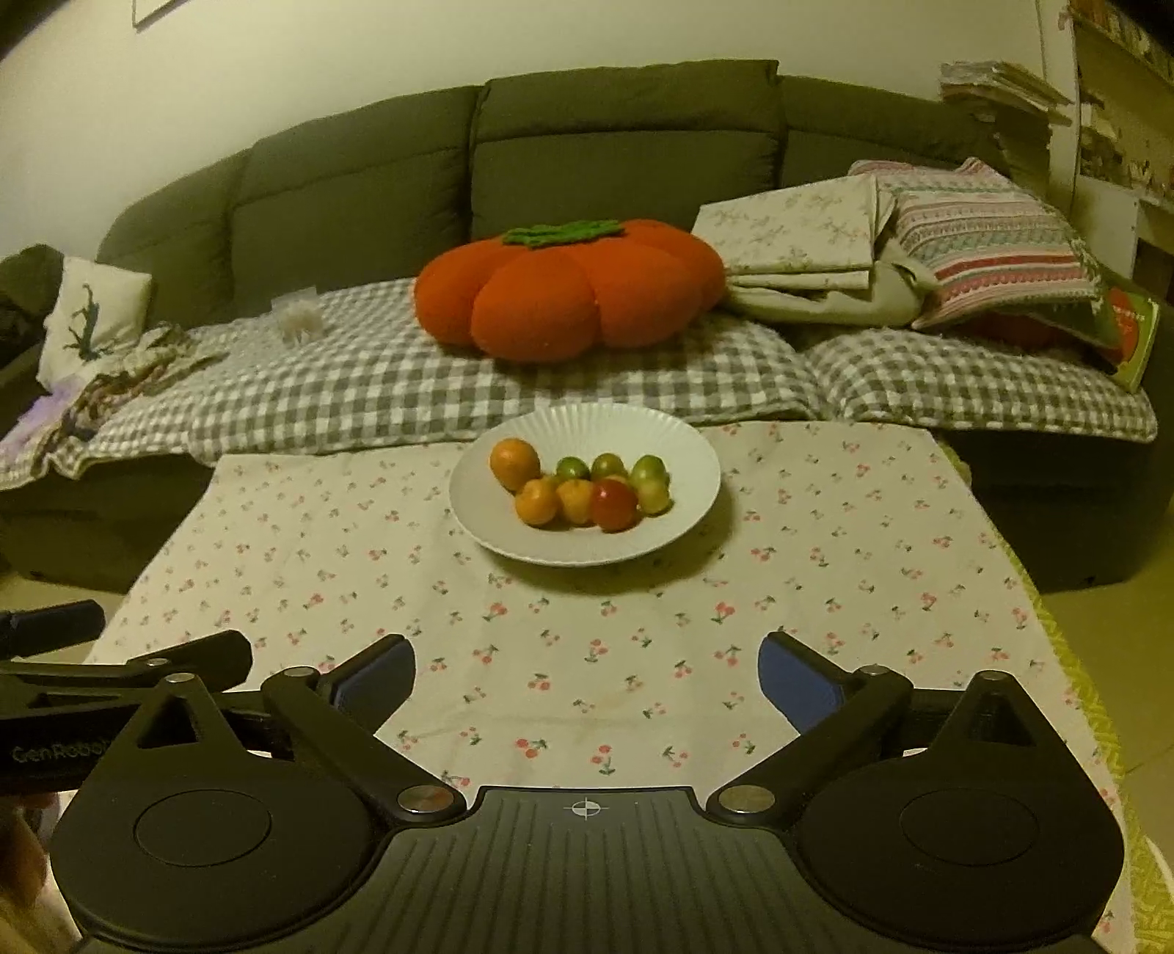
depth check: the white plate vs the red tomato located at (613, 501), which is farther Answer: the white plate
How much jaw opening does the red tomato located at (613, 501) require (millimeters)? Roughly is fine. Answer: 34 mm
